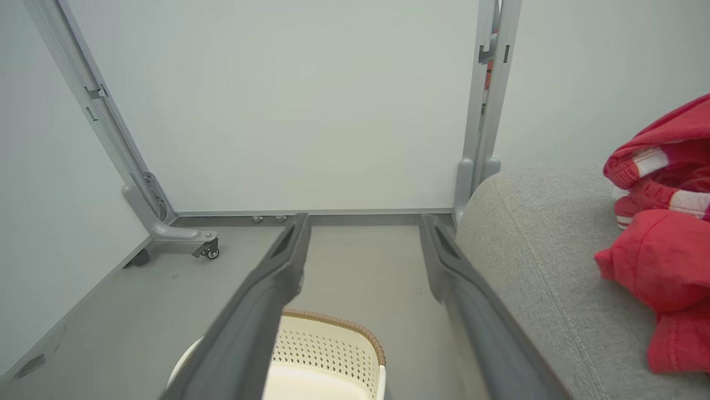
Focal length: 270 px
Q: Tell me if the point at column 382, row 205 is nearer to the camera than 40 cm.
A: no
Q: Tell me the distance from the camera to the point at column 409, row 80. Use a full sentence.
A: Seen from the camera, the point at column 409, row 80 lies at a depth of 62.1 cm.
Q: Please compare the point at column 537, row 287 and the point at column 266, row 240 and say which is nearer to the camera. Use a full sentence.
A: The point at column 537, row 287 and the point at column 266, row 240 differ in depth, and the closer of them is the point at column 537, row 287.
